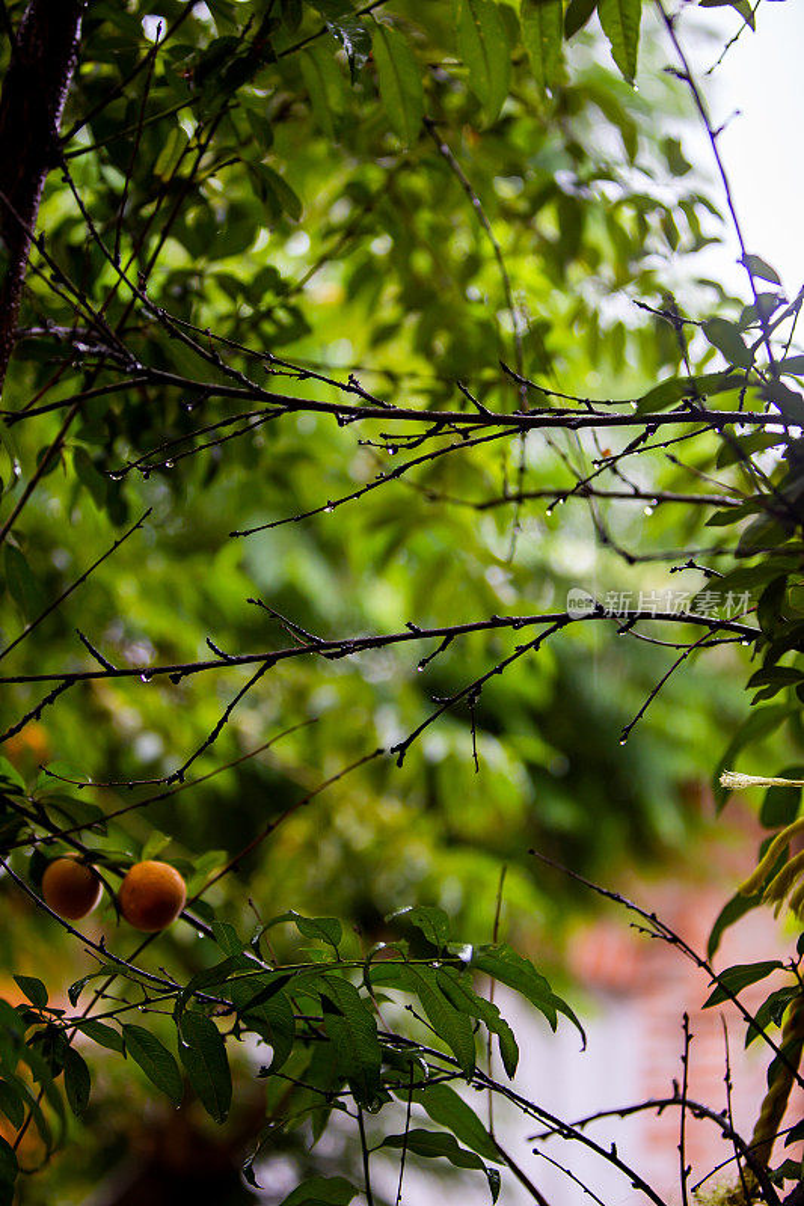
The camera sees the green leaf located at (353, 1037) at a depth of 26.6 inches.
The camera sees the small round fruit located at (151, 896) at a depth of 31.9 inches.
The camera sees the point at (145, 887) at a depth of 32.0 inches.
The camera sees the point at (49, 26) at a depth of 31.6 inches.
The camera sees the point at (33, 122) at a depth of 31.6 inches.
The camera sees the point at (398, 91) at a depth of 34.5 inches.
